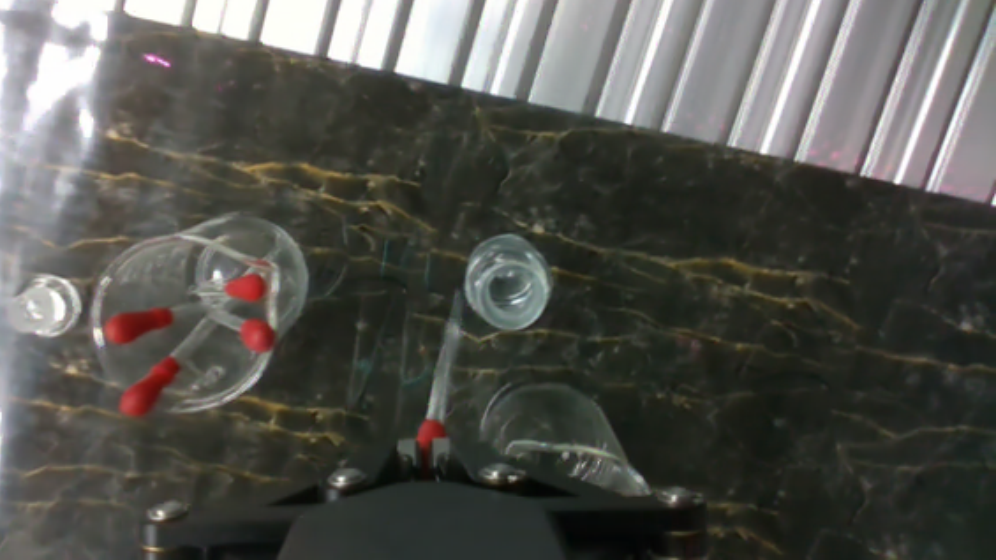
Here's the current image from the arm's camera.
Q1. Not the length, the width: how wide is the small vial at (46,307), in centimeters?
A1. 4.0 cm

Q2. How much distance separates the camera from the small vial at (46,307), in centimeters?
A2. 47.3 cm

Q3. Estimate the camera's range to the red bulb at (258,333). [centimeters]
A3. 35.1 cm

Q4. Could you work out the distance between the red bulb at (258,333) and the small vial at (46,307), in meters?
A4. 0.195 m

